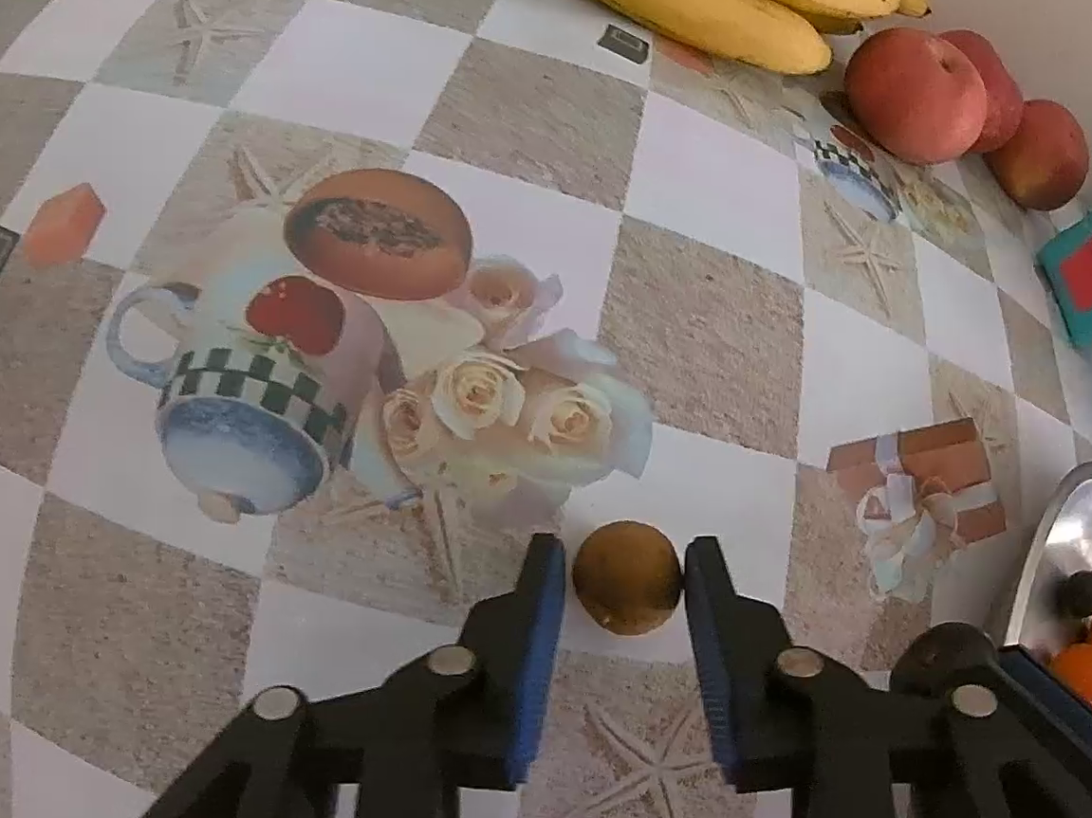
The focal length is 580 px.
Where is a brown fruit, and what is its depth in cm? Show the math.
Position in the image: (626, 577)
Edges: (579, 602), (676, 553)
Size in the image = sqrt((676 - 579)^2 + (602 - 553)^2) = 109 px
Physical size ≈ 2.3 cm
Distance = focal length * physical size / size in the image = 580 * 2.3 / 109 = 12.2 cm
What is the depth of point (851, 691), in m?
0.069
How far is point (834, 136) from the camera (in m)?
0.235
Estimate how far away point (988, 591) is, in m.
0.184
